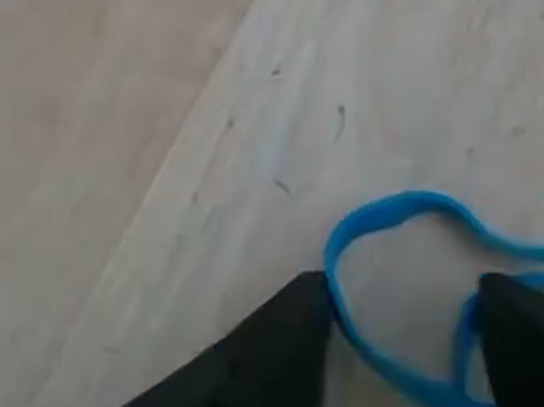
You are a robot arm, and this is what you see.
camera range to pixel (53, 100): 11.0 centimetres.
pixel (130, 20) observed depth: 11.3 centimetres.
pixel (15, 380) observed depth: 9.4 centimetres.
